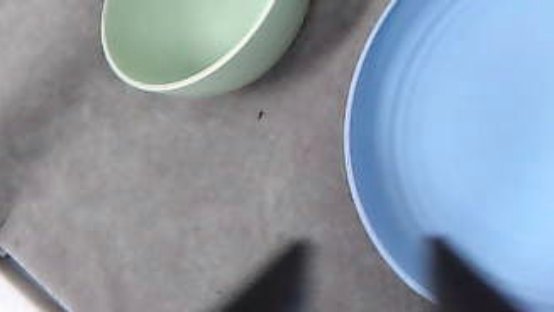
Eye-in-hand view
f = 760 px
[INFO] camera range to the bowl at (205, 4): 0.491 m
[INFO] the bowl at (205, 4) L/R: left
